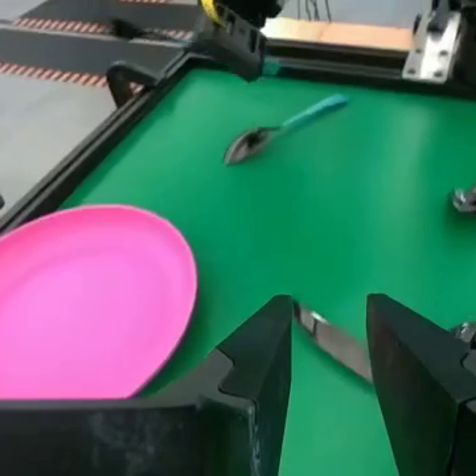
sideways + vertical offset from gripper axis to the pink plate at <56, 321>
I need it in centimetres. 19.0 to the left / 10.9 down
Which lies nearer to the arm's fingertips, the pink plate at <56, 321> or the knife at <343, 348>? knife
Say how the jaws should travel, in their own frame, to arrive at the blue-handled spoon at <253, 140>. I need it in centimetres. 5.7 to the left / 0.1 up / 36.8 forward
